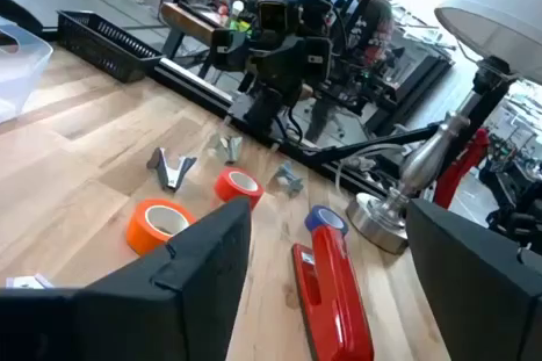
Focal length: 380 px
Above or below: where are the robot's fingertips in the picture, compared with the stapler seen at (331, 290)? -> above
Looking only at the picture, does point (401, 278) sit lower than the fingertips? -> yes
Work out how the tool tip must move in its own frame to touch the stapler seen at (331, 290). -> right 2.4 centimetres, down 20.0 centimetres and forward 21.1 centimetres
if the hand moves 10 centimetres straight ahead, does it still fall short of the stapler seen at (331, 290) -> yes
